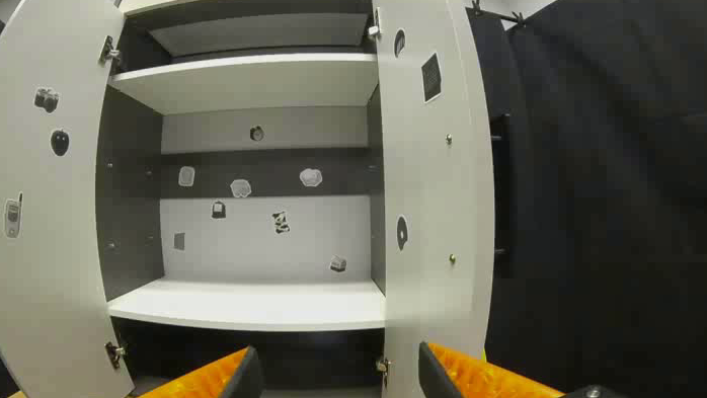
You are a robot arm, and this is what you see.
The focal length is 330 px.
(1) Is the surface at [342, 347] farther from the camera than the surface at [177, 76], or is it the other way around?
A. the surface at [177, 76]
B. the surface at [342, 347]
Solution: B
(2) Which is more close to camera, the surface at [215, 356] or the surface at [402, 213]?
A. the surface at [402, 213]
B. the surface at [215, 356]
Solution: A
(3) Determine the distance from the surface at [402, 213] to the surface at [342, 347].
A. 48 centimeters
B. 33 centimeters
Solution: A
